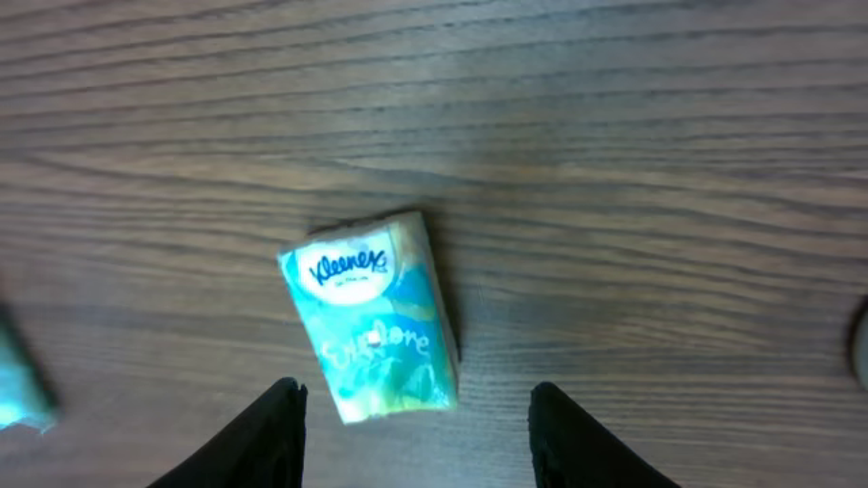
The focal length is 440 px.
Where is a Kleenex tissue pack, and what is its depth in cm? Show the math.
Location: (360, 275)
Endpoints: (347, 227), (394, 411)
Apparent span = sqrt((394 - 347)^2 + (411 - 227)^2) = 190 px
Physical span ≈ 7.1 cm
Distance = focal length * physical span / apparent span = 440 * 7.1 / 190 = 16.4 cm
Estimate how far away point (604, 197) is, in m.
0.162
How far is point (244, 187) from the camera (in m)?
0.179
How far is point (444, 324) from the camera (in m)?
0.170
